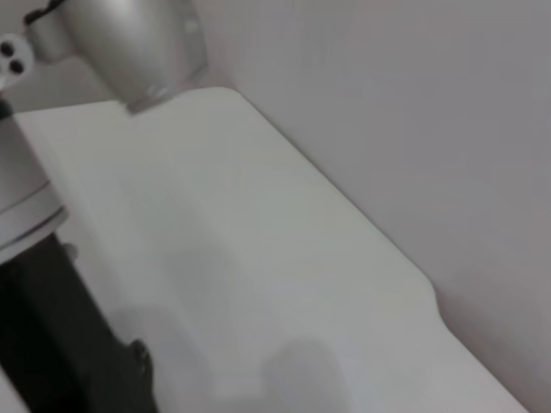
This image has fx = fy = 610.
Camera-to-spot at pixel (412, 246) range? Use centimeters. Round it.
=> 52
Camera-to-spot at pixel (130, 122) range? Use centimeters. Round it.
=> 68
Camera-to-spot at pixel (544, 156) range? Use centimeters. Round it.
=> 39
Camera-to-spot at pixel (326, 75) range? Use centimeters. Round it.
=> 58
Camera-to-spot at pixel (266, 134) range? Use centimeters. Round it.
=> 69
